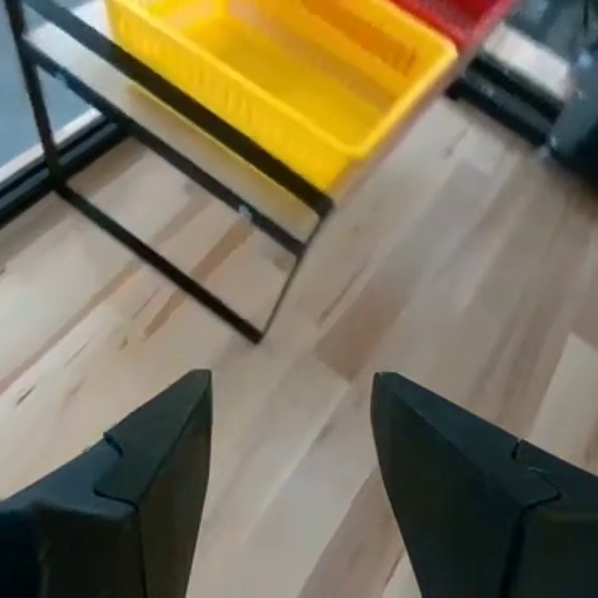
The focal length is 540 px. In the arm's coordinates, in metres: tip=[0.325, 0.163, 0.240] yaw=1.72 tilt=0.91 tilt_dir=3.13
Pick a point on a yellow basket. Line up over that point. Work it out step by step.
Yellow basket: at (313, 68)
Where the gripper would land: (187, 549)
Offset right in the image ~ 0.047 m
Offset up in the image ~ 0.251 m
Image right, in the arm's axes = (cos(yaw), sin(yaw)) = (cos(1.72), sin(1.72)) = (-0.149, 0.989)
Image up, in the arm's axes = (-sin(yaw), cos(yaw)) = (-0.989, -0.149)
Move = offset right * image right + offset up * image up = 0.047 * (-0.149, 0.989) + 0.251 * (-0.989, -0.149) = (-0.255, 0.009) m
New position = tip + move = (0.325, 0.163) + (-0.255, 0.009) = (0.070, 0.172) m
Distance to move = sqrt((-0.255)**2 + 0.009**2) = 0.255 m
Lined up to begin with (within 0.02 m)? 0.255 >= 0.02, so no
